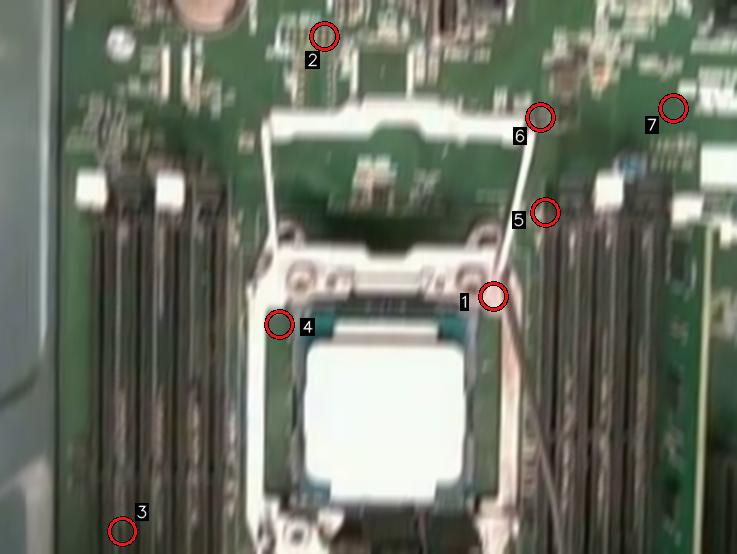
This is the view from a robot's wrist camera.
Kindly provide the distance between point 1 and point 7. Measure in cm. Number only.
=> 7.4
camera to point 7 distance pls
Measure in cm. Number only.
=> 26.1
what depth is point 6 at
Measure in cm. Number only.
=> 26.1
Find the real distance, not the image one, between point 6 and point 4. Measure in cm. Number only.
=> 9.3
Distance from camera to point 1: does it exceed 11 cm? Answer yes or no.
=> yes
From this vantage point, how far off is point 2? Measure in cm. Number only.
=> 25.7
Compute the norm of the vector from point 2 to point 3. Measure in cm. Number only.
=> 15.1
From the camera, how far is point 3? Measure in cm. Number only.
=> 27.3
